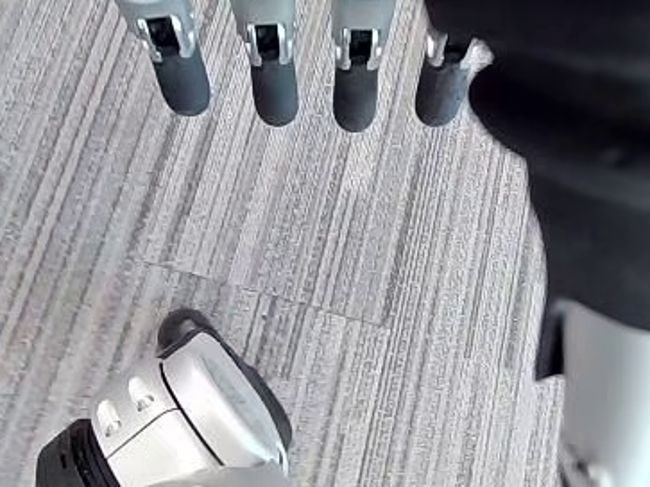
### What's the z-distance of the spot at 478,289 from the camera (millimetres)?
757

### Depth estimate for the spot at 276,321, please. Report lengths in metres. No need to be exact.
0.63

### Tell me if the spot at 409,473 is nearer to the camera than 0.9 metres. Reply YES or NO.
YES

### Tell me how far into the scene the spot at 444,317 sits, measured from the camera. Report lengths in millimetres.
729

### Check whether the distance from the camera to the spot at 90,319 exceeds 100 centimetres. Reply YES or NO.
NO

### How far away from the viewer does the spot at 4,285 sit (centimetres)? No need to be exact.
53

